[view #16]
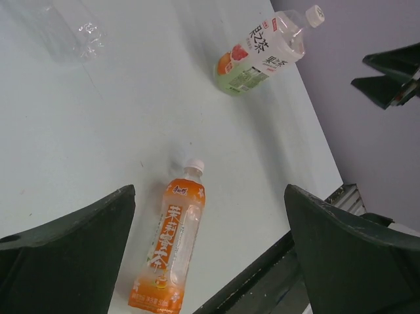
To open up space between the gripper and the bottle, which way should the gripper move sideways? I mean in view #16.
Left.
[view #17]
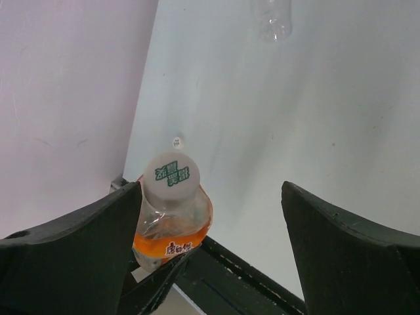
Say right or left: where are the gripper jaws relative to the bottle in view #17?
Left.
